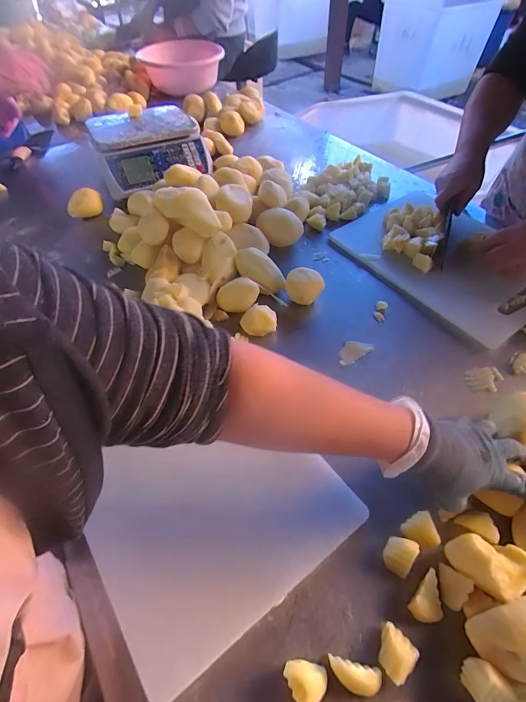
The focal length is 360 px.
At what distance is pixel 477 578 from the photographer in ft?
1.045

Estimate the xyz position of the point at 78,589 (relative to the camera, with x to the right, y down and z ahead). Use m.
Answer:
(-0.183, 0.237, 0.358)

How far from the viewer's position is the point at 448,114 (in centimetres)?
131.0

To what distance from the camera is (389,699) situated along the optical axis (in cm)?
30.0

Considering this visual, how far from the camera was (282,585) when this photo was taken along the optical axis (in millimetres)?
343

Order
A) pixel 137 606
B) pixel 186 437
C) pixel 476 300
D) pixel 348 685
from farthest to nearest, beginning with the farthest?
pixel 476 300
pixel 137 606
pixel 348 685
pixel 186 437

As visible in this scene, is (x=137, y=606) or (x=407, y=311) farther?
(x=407, y=311)

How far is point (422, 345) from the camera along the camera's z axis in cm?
53.2

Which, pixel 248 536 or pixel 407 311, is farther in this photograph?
pixel 407 311

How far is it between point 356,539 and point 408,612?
0.234 ft

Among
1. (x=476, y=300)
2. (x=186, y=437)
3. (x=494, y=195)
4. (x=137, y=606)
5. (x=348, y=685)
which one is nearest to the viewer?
(x=186, y=437)

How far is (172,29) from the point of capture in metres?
1.658

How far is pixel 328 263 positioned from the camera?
2.140 ft

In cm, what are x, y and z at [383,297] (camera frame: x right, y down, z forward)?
(19.8, -8.7, 59.1)

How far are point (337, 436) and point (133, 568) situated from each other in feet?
0.818

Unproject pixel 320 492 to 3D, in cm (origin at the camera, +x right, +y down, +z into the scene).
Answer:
(6.1, 15.1, 38.5)

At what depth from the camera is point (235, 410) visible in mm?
286

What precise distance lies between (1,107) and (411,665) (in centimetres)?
119.0

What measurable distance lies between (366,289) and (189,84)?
1057mm

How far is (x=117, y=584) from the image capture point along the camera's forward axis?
353 mm

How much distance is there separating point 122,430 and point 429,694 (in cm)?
34.1

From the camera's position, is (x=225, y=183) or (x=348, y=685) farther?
(x=225, y=183)

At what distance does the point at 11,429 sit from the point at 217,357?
0.127 meters
